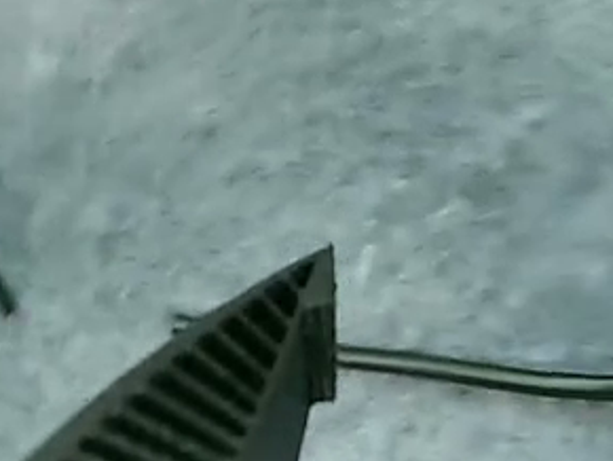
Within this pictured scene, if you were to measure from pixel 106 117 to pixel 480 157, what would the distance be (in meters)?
0.088

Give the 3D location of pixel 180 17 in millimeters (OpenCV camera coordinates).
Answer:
(-29, -49, 222)

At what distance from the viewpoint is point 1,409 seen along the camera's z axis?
0.234 metres

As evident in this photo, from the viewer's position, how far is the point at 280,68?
217mm

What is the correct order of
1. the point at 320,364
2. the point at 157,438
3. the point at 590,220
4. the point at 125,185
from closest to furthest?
1. the point at 157,438
2. the point at 320,364
3. the point at 590,220
4. the point at 125,185

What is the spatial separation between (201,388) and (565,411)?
12.0cm

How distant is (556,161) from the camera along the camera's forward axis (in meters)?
0.204

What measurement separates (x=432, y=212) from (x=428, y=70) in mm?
32

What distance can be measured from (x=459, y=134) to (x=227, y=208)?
0.056 m

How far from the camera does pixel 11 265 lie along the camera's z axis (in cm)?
23.3

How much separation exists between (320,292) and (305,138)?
0.091m

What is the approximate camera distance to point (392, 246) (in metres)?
0.212

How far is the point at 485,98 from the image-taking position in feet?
0.678

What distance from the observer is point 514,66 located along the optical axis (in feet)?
0.673

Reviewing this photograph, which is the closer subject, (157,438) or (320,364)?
(157,438)

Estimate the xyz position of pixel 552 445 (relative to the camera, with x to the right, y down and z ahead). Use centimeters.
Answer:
(5.3, 4.6, 20.7)

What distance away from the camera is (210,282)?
0.728 feet

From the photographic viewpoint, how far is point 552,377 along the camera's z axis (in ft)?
0.669

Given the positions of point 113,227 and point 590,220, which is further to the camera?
point 113,227

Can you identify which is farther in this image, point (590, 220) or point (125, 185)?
point (125, 185)

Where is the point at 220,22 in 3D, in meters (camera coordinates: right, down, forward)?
(-0.020, -0.048, 0.220)

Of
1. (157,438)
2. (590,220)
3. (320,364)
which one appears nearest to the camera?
(157,438)

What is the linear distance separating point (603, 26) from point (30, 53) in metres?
0.133
